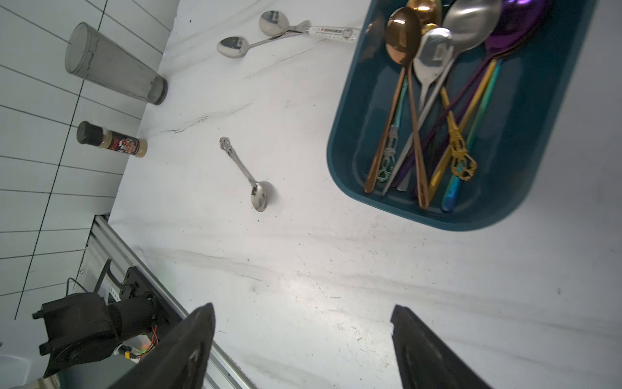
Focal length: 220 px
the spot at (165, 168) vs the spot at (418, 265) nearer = spot at (418, 265)
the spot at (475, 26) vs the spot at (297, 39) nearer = spot at (475, 26)
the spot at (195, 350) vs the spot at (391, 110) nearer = spot at (195, 350)
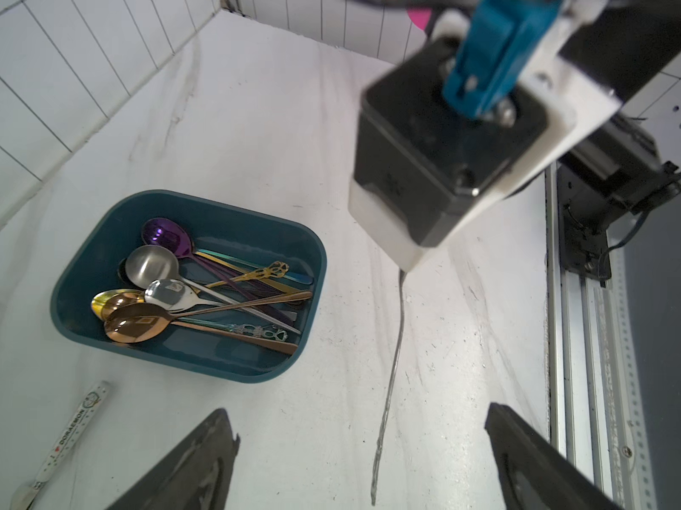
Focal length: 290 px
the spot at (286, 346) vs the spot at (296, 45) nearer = spot at (286, 346)
